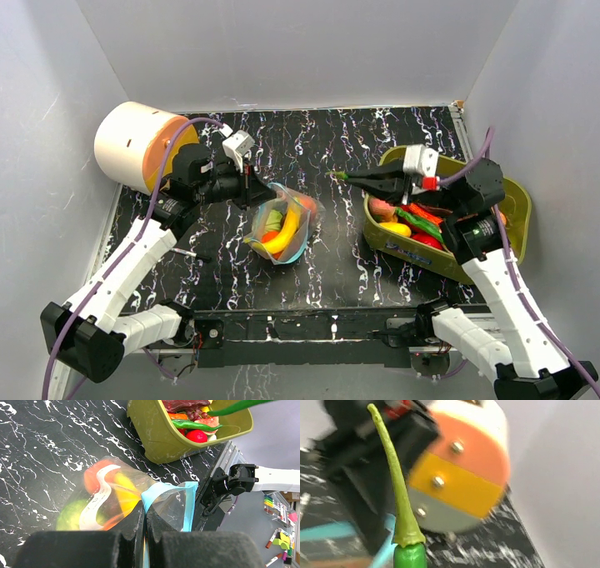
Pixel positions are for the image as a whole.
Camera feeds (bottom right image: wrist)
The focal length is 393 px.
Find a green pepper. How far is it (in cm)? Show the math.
Pixel: (410, 564)
Edge pixels: (395, 545), (424, 541)
Size in pixels = sqrt((424 - 395)^2 + (545 - 541)^2) = 29 px
Physical size: about 1.1 cm
Depth = focal length * physical size / size in pixels = 393 * 1.1 / 29 = 14.9 cm
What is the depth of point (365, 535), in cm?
34.1
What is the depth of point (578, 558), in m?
0.834
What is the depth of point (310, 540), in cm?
39.1
